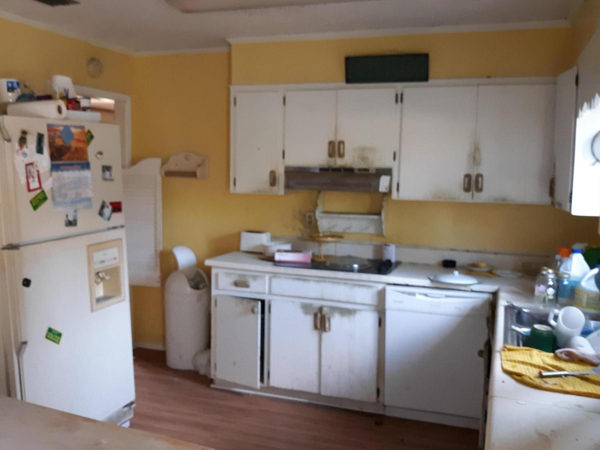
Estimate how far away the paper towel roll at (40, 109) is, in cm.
295.0
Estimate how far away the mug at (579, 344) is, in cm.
234.0
